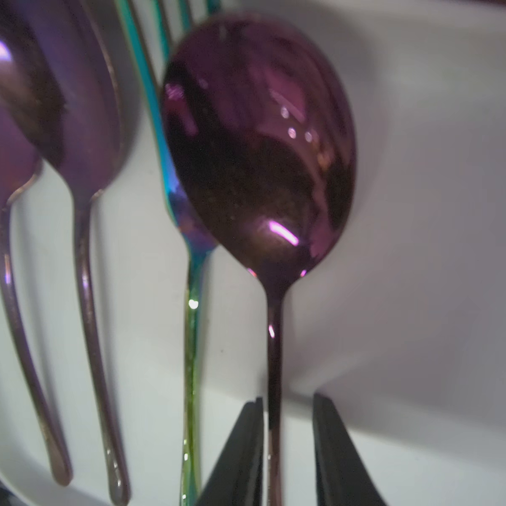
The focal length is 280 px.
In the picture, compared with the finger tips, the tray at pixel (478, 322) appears higher.
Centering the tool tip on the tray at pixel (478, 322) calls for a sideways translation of 5 cm to the right.
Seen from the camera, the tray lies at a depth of 7 cm.
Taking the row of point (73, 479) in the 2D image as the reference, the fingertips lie above it.
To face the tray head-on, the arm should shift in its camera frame up.
